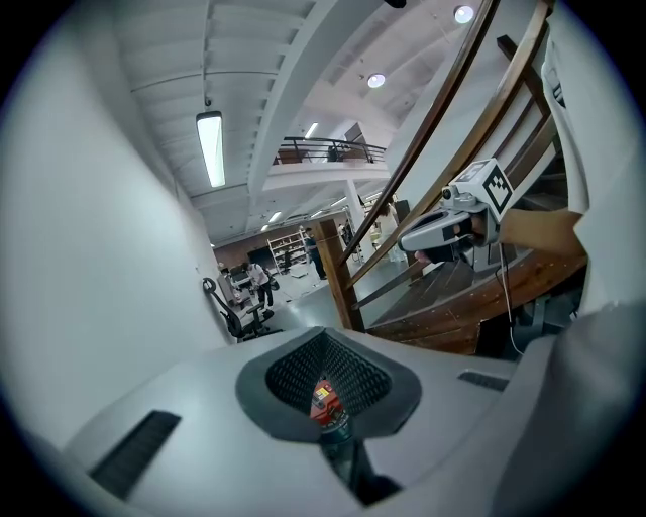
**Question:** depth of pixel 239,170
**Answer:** 2.088 m.

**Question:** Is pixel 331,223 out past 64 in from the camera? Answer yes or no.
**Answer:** No.

